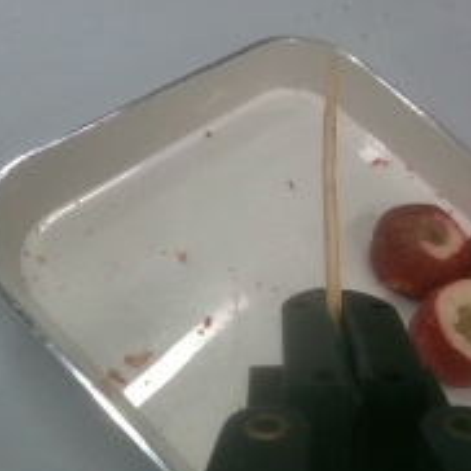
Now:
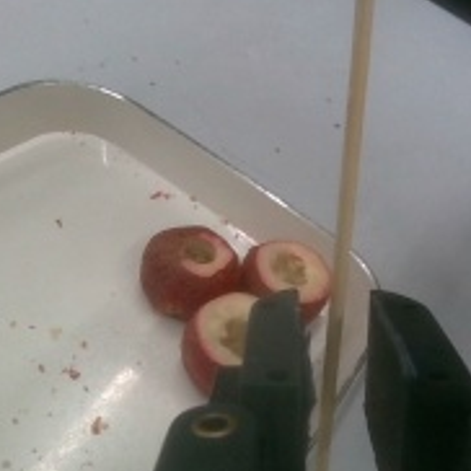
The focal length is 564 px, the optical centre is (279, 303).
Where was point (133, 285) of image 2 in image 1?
[360, 257]
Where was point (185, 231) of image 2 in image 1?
[419, 209]
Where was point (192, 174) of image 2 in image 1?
[413, 143]
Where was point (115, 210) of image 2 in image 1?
[339, 176]
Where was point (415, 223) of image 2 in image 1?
out of view
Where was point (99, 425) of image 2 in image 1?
hidden
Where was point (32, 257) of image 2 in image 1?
[270, 219]
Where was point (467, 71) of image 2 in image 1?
out of view
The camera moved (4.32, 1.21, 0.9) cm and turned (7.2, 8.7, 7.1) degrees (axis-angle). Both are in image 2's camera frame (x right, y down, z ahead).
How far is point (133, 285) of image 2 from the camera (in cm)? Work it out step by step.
Match in image 1: (360, 257)
Lens distortion: small
Without the rotation = (360, 257) rotated by (-7.2, -8.7, -7.1) degrees = (272, 324)
Shift in x = 272 − 133 = 139 px
Pixels from centre = 272 − 279 = -7 px
Depth = (focal length × move right − pixels from centre × move ahead) ÷ shift = (564 × 4.32 − (-7) × 0.9) ÷ 139 = (2436.48 − (-6.3)) ÷ 139 = 2442.78 ÷ 139 = 17.6 cm
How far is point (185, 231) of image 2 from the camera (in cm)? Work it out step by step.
Match in image 1: (419, 209)
Lens distortion: small
Without the rotation = (419, 209) rotated by (-7.2, -8.7, -7.1) degrees = (322, 271)
Shift in x = 322 − 185 = 137 px
Pixels from centre = 322 − 279 = 43 px
Depth = (focal length × move right − pixels from centre × move ahead) ÷ shift = (564 × 4.32 − 43 × 0.9) ÷ 137 = (2436.48 − 38.7) ÷ 137 = 2397.78 ÷ 137 = 17.5 cm
